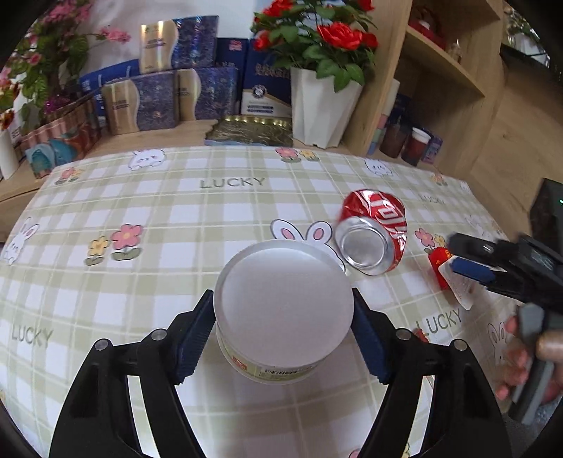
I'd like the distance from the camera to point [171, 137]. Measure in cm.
45.2
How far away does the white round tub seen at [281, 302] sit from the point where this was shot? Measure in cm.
9.8
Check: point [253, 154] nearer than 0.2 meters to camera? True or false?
False
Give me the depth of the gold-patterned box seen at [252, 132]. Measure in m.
0.512
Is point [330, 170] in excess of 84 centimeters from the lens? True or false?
False
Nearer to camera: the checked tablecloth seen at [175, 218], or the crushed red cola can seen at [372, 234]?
crushed red cola can
